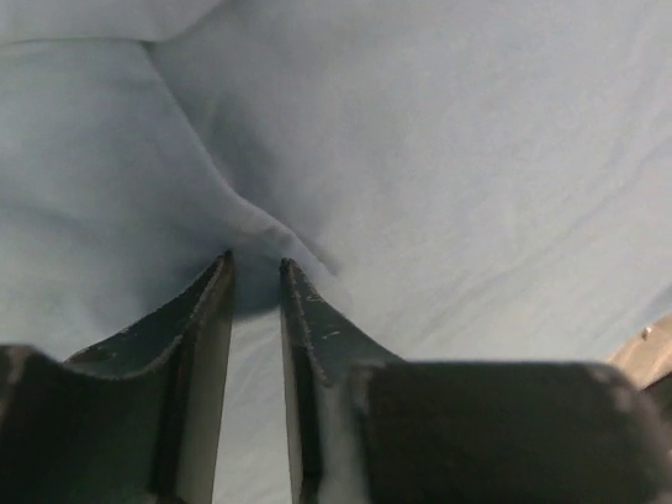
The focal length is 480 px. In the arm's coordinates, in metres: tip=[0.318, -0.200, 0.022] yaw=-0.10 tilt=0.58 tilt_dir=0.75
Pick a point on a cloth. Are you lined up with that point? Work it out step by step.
Cloth: pixel (416, 104)
Spot straight below the gripper: (247, 255)
Offset right in the image ≈ 0.060 m
Offset up in the image ≈ 0.044 m
Image right, in the arm's axes = (cos(yaw), sin(yaw)) = (cos(-0.10), sin(-0.10)) = (0.995, -0.100)
Image up, in the arm's axes = (-sin(yaw), cos(yaw)) = (0.100, 0.995)
Move = offset right × image right + offset up × image up = 0.060 × (0.995, -0.100) + 0.044 × (0.100, 0.995) = (0.064, 0.038) m
Target = tip + move = (0.318, -0.200) + (0.064, 0.038) = (0.382, -0.162) m
Length of the move = √(0.064² + 0.038²) = 0.074 m
Lined up (within 0.02 m)? 0.074 ≥ 0.02, so no
